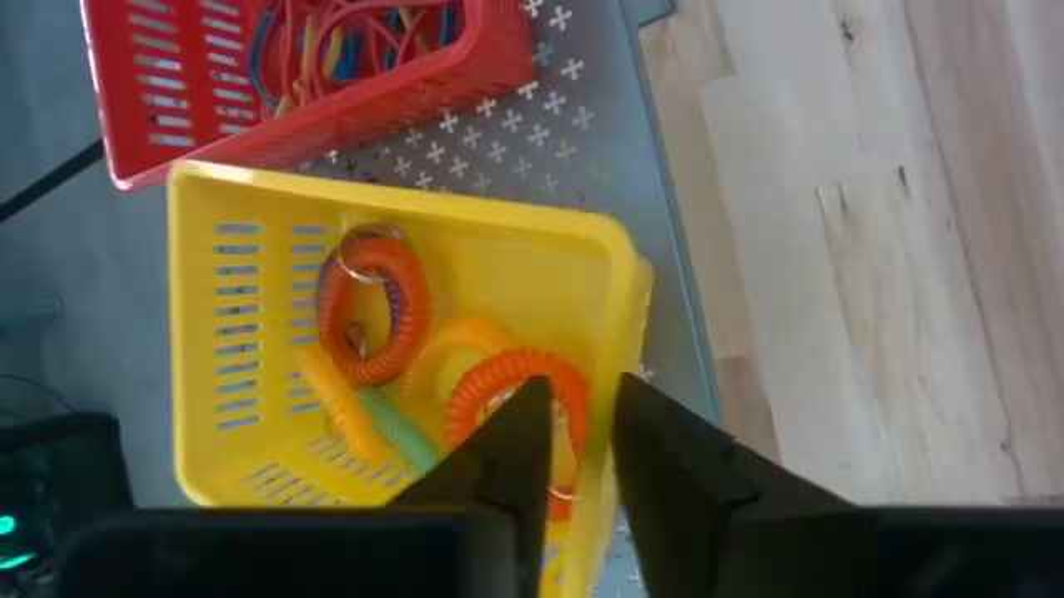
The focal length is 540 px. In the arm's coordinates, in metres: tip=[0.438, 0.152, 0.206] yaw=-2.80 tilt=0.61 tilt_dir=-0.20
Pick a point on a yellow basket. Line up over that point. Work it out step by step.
Yellow basket: at (534, 266)
Going straight down, the gripper lands at: (669, 360)
Offset right in the image ≈ -0.035 m
Offset up in the image ≈ 0.029 m
Image right, in the arm's axes = (cos(yaw), sin(yaw)) = (cos(-2.80), sin(-2.80)) = (-0.942, -0.335)
Image up, in the arm's axes = (-sin(yaw), cos(yaw)) = (0.335, -0.942)
Move = offset right × image right + offset up × image up = -0.035 × (-0.942, -0.335) + 0.029 × (0.335, -0.942) = (0.043, -0.016) m
New position = tip + move = (0.438, 0.152) + (0.043, -0.016) = (0.481, 0.136) m
Length of the move = √(0.043² + (-0.016)²) = 0.046 m
Lined up before moving (within 0.02 m)? 0.046 ≥ 0.02, so no
